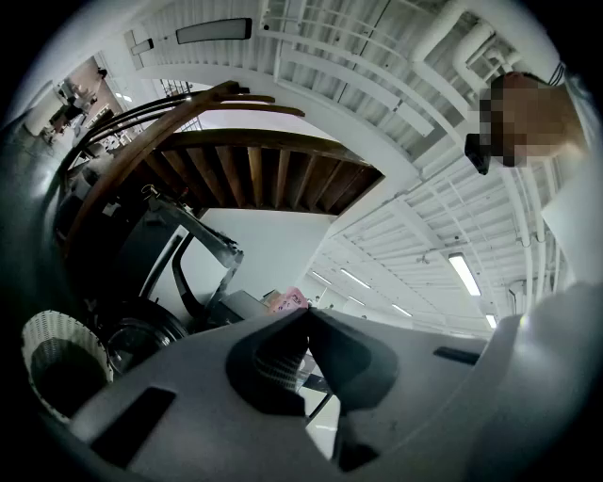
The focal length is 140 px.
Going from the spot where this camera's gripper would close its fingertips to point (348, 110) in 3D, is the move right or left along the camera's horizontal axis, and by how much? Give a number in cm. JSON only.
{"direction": "right", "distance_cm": 38.2}

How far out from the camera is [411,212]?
1511 millimetres

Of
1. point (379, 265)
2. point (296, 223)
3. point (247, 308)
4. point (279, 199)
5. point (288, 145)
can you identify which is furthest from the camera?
point (379, 265)

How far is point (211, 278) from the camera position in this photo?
2.621ft

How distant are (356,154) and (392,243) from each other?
5.884 ft

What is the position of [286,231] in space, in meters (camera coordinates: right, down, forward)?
(-0.258, -0.134, 2.213)

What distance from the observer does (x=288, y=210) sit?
7.141 feet

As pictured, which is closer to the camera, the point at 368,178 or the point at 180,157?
the point at 180,157

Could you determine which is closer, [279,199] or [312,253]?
[279,199]

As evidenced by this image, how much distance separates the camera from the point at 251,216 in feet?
6.905

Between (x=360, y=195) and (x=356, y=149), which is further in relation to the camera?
(x=360, y=195)

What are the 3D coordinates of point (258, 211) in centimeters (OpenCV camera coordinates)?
(-69.7, -44.3, 214.2)

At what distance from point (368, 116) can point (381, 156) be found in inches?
15.90

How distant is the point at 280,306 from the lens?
698 mm

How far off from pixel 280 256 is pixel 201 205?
147.3 cm

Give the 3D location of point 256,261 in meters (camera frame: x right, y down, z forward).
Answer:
(-0.685, 0.318, 2.025)

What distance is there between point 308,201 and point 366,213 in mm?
839

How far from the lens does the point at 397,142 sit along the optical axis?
102.8cm

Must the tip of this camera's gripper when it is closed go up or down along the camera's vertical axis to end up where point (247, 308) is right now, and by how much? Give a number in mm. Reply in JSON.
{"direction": "down", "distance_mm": 357}

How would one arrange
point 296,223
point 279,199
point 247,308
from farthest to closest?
point 296,223
point 279,199
point 247,308

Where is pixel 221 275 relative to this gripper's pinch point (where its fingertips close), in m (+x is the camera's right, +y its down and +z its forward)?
(-0.567, 0.192, 0.776)

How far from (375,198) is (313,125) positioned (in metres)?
1.015

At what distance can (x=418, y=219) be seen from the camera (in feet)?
5.020

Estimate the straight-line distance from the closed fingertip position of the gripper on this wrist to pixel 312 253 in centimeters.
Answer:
217.6

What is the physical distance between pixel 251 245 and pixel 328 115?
184.9cm

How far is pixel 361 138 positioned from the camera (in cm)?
102.2

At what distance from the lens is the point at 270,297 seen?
59.67 inches
